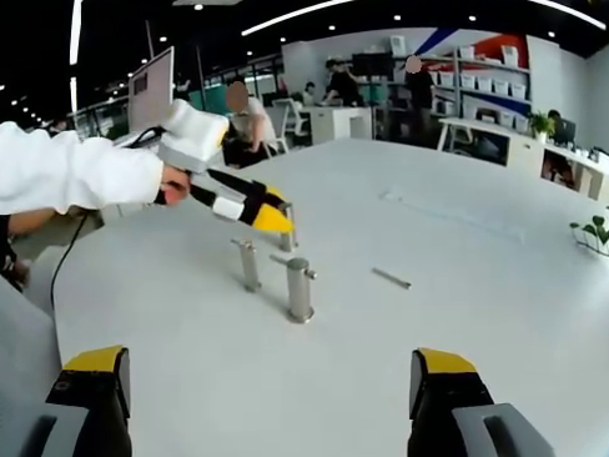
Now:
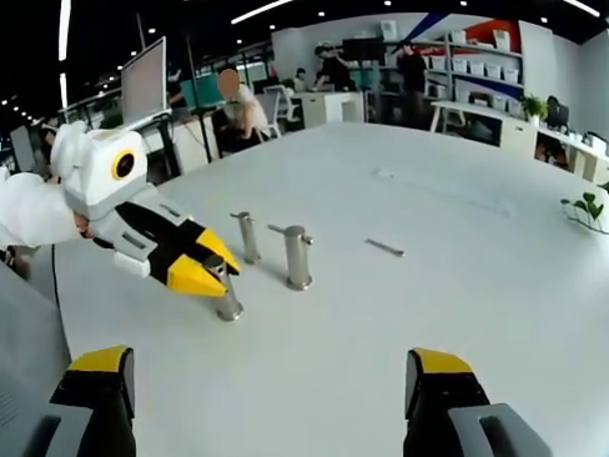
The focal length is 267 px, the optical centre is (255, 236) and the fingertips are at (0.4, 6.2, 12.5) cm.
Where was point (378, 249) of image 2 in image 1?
[385, 280]
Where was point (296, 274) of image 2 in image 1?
[297, 306]
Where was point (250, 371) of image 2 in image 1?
[247, 402]
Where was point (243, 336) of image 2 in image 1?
[243, 363]
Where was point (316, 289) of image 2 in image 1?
[318, 320]
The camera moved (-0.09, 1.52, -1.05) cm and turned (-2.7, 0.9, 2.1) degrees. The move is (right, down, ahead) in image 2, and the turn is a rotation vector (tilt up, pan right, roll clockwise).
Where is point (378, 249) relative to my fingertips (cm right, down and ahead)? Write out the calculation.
Same point in image 1: (385, 280)
Lens distortion: too large to triangulate
Depth by eye ≈ 29.5 cm
Right of the camera ≈ 14.7 cm
Down from the camera ≈ 1.6 cm
From the fingertips = (right, down, depth) - fingertips = (14.7, 1.6, 29.5) - (0.4, 6.2, 12.5) = (14.3, -4.6, 17.0) cm
Is that point where the fingertips would close? no
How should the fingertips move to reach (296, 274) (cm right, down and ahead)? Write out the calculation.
Same point in image 1: (297, 306)
Lens distortion: too large to triangulate
Depth by eye ≈ 25.6 cm
Right of the camera = (x - centre x) · depth / focal length = (296 - 255) · 25.6 / 267 = 3.9 cm
Down from the camera = (y - centre y) · depth / focal length = (274 - 236) · 25.6 / 267 = 3.6 cm
From the fingertips = (right, down, depth) - fingertips = (3.9, 3.6, 25.6) - (0.4, 6.2, 12.5) = (3.5, -2.6, 13.1) cm
Is that point where the fingertips would close? no
